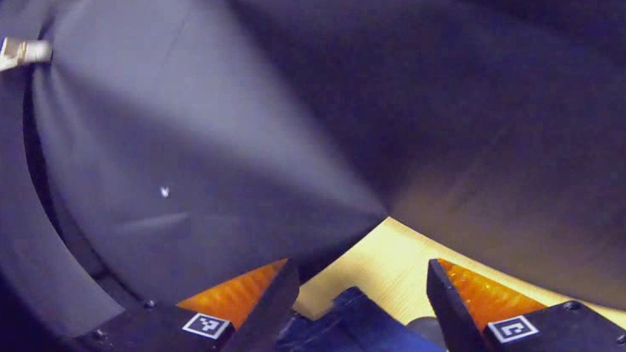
**Question:** Compare the depth of the spot at pixel (x=494, y=320) and the spot at pixel (x=235, y=308); which is closer to the camera?
Options: the spot at pixel (x=494, y=320) | the spot at pixel (x=235, y=308)
**Answer:** the spot at pixel (x=494, y=320)

**Question:** How far is the spot at pixel (x=464, y=313) from where the picture was taken?
Options: 8.2 centimeters | 11.7 centimeters
**Answer:** 8.2 centimeters

**Question:** Based on this photo, what's the distance between the spot at pixel (x=464, y=313) and the spot at pixel (x=494, y=320)?
**Answer:** 1.3 centimeters

**Question:** Please estimate how far the spot at pixel (x=469, y=299) lies from the spot at pixel (x=458, y=332).
**Answer:** 1.9 centimeters

**Question:** Could you estimate how far the spot at pixel (x=469, y=299) is from the camera?
Options: 9.0 centimeters | 19.8 centimeters
**Answer:** 9.0 centimeters

**Question:** Guess how far the spot at pixel (x=503, y=294) is from the lens.
Options: 17.0 centimeters | 8.5 centimeters | 24.1 centimeters | 12.1 centimeters
**Answer:** 8.5 centimeters

**Question:** Camera-to-spot at pixel (x=455, y=338) range?
Options: 8.1 centimeters | 14.3 centimeters
**Answer:** 8.1 centimeters

